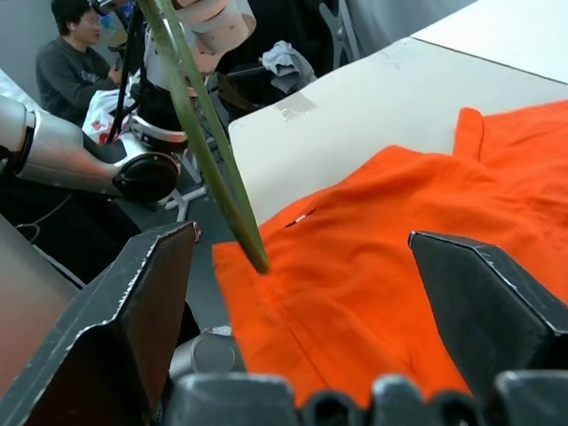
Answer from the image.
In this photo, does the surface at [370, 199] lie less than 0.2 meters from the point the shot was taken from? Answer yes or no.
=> no
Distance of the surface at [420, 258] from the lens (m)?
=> 0.100
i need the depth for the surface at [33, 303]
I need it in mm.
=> 239
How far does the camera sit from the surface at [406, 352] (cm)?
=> 22.2
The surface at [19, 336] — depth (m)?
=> 0.220
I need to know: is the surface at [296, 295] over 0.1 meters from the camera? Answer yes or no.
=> yes
